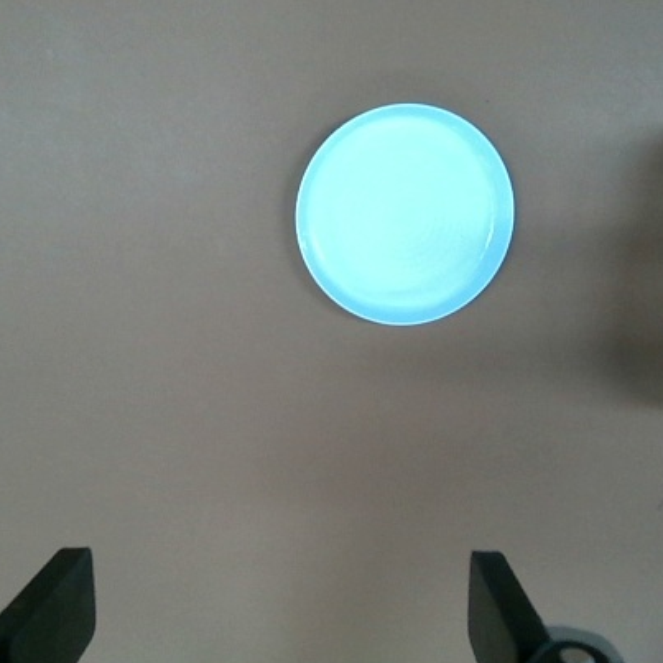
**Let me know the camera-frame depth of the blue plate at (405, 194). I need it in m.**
approx. 0.554 meters

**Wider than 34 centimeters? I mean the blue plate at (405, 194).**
nope

